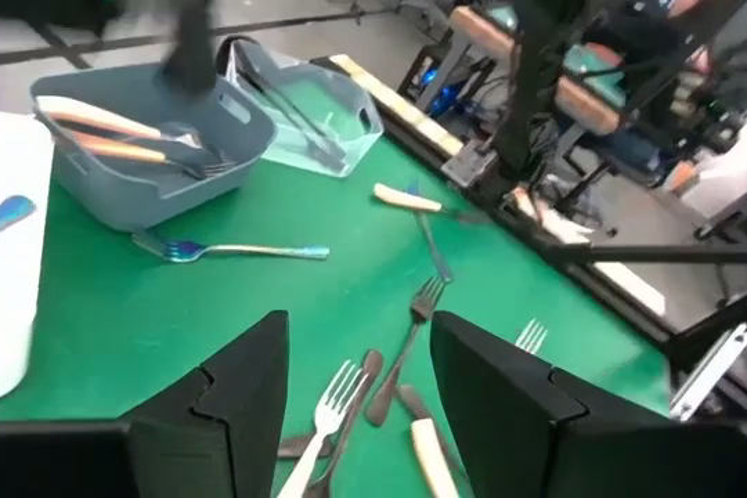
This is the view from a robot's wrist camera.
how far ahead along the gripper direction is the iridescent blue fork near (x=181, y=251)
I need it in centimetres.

29.4cm

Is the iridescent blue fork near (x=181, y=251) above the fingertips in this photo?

Yes

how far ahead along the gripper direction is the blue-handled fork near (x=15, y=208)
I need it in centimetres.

24.4cm

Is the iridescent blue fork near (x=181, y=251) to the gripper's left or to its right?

Left

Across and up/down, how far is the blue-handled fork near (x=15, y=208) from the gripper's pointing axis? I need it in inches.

Left 9.9in and down 1.2in

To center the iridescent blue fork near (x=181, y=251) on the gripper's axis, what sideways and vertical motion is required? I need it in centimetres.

Left 13.9cm and down 8.4cm

